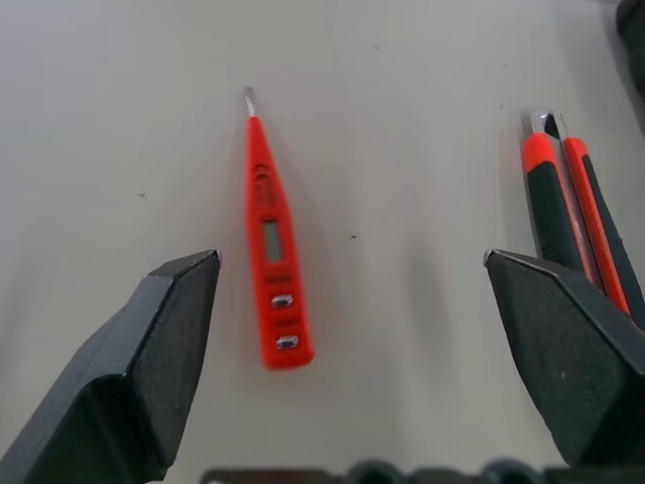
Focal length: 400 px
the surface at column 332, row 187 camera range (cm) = 14.1
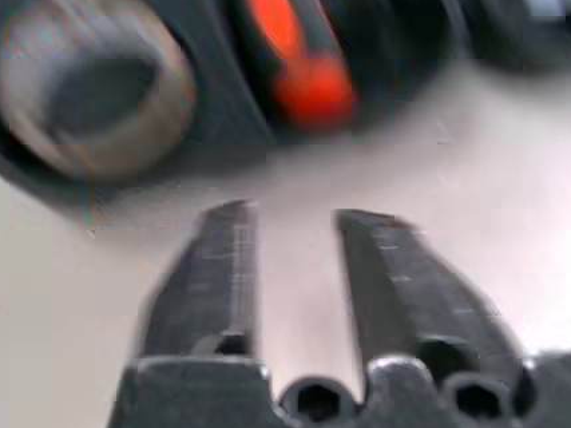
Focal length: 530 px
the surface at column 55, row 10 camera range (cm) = 14.7
